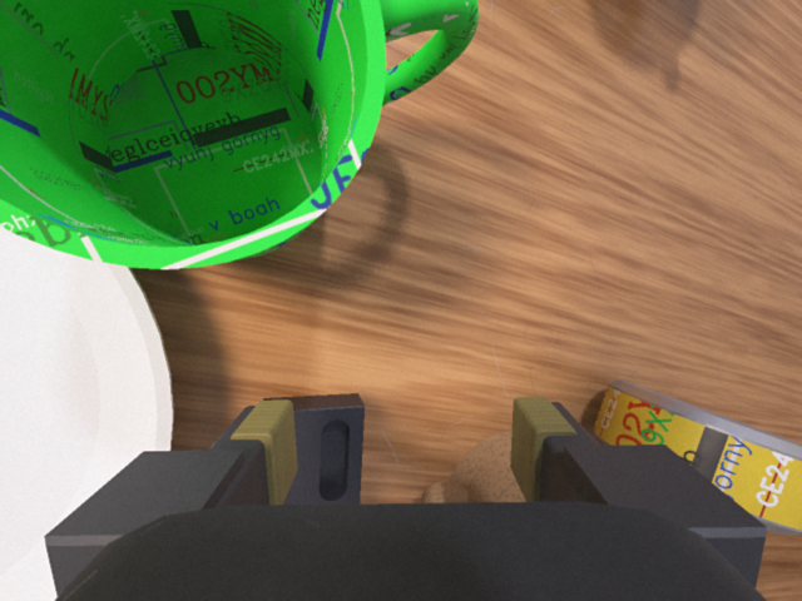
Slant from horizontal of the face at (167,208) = 0 degrees
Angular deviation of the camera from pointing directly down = 19 degrees
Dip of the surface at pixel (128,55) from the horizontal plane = 90 degrees
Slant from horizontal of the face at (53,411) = 0 degrees
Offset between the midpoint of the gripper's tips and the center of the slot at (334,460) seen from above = 1.3 inches
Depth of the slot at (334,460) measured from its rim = 0.3 inches
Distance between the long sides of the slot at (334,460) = 0.5 inches
